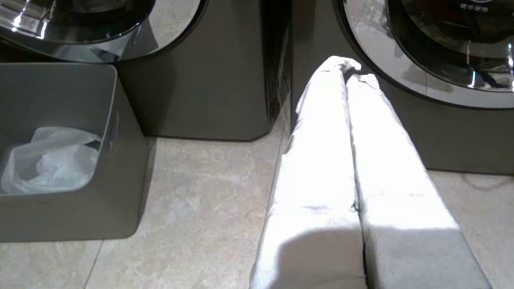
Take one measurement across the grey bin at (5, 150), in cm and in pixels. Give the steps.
Actual span ≈ 36.2 cm
Opposite edges: (4, 64), (8, 241)
Span in the image = √((8 - 4)² + (241 - 64)²) = 177 px
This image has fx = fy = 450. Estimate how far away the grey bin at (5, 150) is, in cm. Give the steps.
Depth = focal length × actual span / span in the image = 450 × 36.2 / 177 = 92.0 cm
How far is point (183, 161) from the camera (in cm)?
108.2
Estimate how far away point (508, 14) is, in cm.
65.7
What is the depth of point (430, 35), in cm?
72.1
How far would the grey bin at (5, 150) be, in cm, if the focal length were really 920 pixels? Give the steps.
Depth = focal length × actual span / span in the image = 920 × 36.2 / 177 = 188.2 cm
